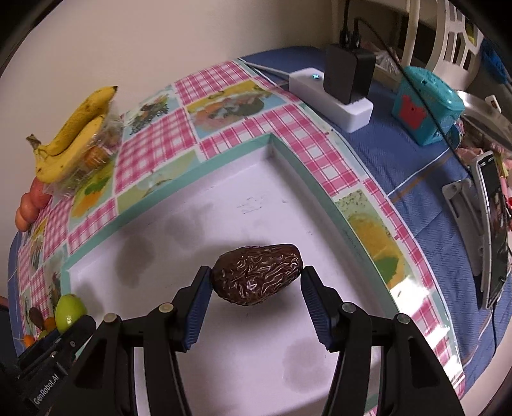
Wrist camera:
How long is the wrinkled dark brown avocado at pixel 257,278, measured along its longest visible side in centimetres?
5.5 centimetres.
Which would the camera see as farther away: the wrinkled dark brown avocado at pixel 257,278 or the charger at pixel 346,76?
The charger.
